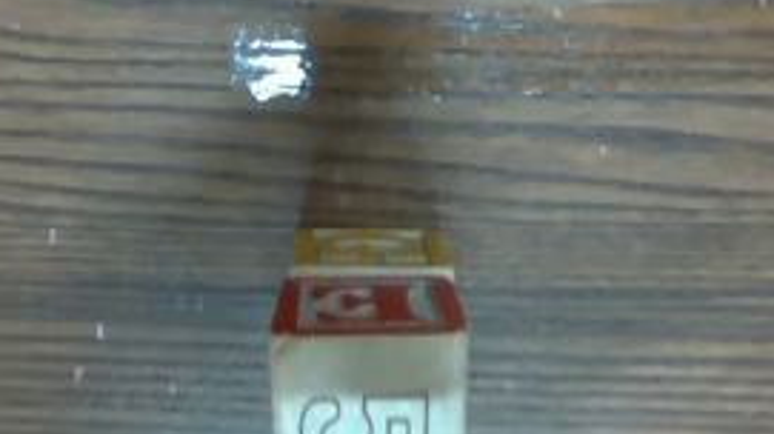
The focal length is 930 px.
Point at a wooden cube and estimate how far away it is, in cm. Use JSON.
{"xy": [369, 332], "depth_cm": 14.0}
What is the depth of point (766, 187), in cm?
19.6
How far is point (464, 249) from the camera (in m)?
0.197
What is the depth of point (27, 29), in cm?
18.5
